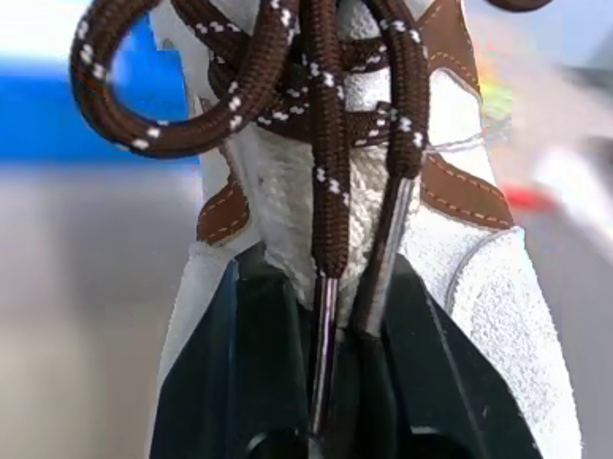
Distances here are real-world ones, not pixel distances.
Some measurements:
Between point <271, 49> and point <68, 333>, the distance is 20 cm.
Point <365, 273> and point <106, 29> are 4 cm apart.
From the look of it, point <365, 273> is 7 cm from the camera.
